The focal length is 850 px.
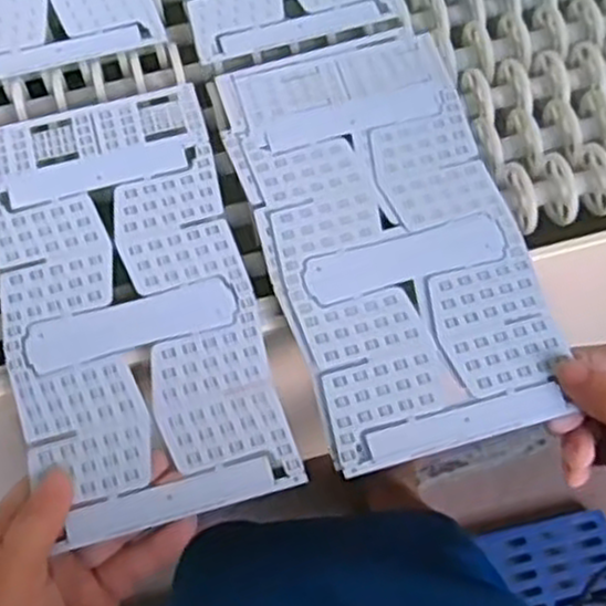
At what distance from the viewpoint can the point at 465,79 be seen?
1.733 feet

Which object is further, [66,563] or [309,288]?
[309,288]

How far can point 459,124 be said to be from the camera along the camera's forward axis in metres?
0.486

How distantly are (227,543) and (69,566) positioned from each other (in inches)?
17.42

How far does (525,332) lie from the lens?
0.434m

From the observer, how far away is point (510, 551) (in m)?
1.322

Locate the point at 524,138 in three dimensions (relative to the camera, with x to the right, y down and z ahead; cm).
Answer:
(13.3, -9.9, 50.9)

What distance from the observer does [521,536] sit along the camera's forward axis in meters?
1.341

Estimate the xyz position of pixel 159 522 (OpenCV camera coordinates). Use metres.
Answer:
(-0.068, 0.104, 0.402)

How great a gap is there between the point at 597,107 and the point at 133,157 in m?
0.281

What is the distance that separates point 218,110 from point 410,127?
0.113 metres

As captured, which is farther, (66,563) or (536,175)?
(536,175)

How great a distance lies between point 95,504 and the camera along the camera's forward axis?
0.402m

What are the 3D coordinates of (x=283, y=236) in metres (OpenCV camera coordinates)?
(-0.010, -0.036, 0.457)

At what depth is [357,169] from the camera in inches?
18.69

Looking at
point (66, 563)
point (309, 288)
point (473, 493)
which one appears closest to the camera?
point (66, 563)

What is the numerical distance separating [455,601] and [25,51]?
55.8 cm

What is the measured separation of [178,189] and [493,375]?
0.197m

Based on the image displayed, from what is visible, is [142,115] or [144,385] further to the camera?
[142,115]

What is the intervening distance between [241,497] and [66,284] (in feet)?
0.478

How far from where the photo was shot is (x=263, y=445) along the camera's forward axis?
0.415 meters

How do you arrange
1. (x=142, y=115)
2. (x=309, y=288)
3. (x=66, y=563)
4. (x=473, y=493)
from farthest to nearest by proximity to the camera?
(x=473, y=493)
(x=142, y=115)
(x=309, y=288)
(x=66, y=563)

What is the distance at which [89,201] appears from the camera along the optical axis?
1.531 ft
